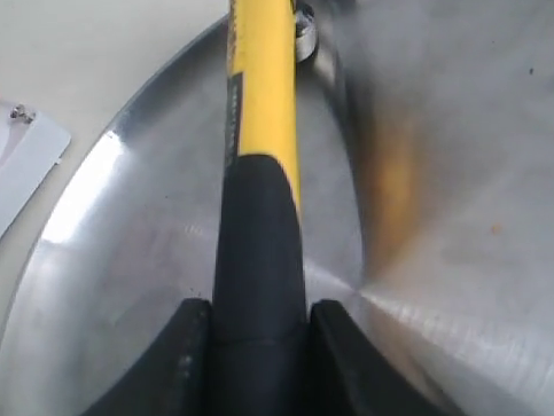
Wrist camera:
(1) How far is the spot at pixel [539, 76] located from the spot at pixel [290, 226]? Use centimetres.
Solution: approximately 10.5 cm
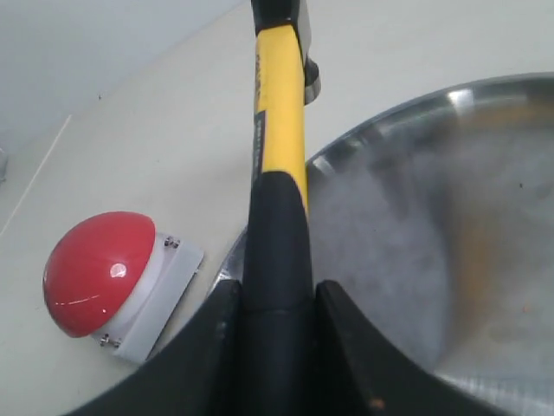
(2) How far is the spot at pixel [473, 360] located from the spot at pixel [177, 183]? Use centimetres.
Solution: approximately 29.7 cm
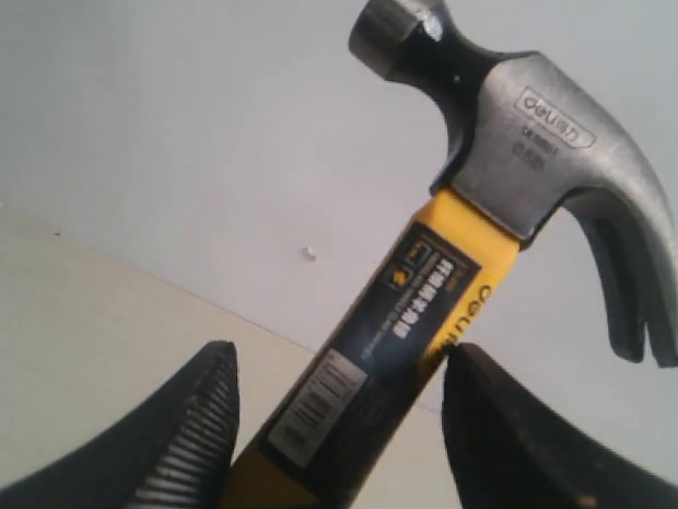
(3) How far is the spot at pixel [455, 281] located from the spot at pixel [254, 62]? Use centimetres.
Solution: approximately 52.9 cm
